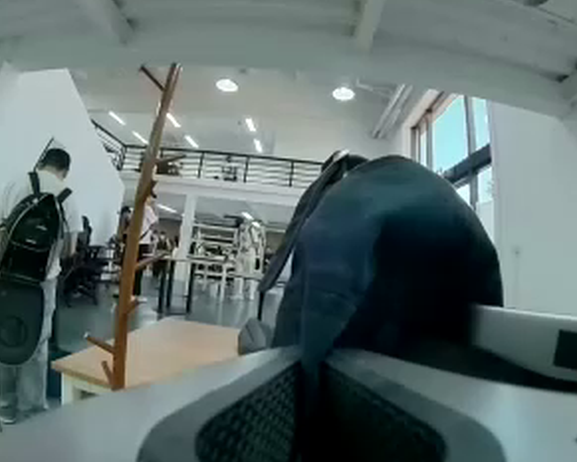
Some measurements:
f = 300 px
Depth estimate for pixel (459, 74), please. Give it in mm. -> 1963 millimetres
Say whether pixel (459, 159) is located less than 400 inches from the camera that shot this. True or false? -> true
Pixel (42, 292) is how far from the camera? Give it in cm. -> 149.4 centimetres
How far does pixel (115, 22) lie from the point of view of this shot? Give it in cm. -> 186.2 centimetres
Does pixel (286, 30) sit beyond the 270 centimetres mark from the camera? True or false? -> false
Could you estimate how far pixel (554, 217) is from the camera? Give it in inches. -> 89.3 inches
